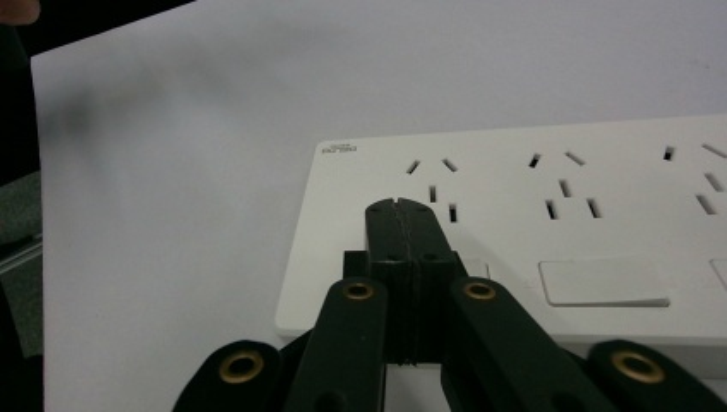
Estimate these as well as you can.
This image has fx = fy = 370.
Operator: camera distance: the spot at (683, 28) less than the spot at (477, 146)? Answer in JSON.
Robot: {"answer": false}
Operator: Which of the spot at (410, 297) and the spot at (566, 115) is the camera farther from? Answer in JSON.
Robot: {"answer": "spot at (566, 115)"}
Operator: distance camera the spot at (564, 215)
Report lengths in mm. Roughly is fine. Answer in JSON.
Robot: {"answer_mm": 117}
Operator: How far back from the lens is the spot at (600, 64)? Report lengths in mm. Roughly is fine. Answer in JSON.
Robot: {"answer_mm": 208}
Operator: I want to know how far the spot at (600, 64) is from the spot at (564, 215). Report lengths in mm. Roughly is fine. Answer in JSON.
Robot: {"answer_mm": 141}
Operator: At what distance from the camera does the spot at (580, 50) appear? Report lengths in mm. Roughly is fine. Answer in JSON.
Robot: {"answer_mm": 219}
